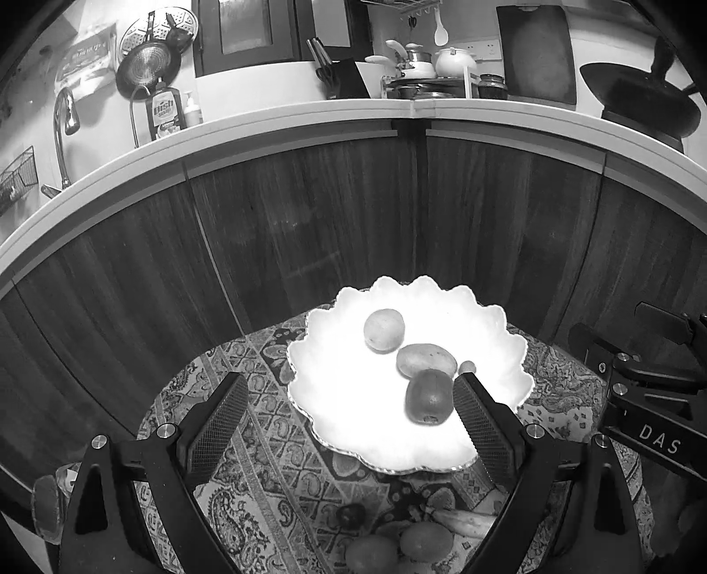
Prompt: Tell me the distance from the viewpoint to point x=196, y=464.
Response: About 2.4 inches

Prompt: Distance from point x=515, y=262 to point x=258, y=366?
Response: About 17.9 inches

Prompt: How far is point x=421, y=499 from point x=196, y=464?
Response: About 9.6 inches

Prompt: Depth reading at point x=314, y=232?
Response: About 19.2 inches

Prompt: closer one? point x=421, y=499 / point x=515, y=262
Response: Point x=421, y=499

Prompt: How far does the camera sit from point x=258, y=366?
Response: About 14.8 inches

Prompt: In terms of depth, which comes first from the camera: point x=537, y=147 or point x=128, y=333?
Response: Point x=537, y=147

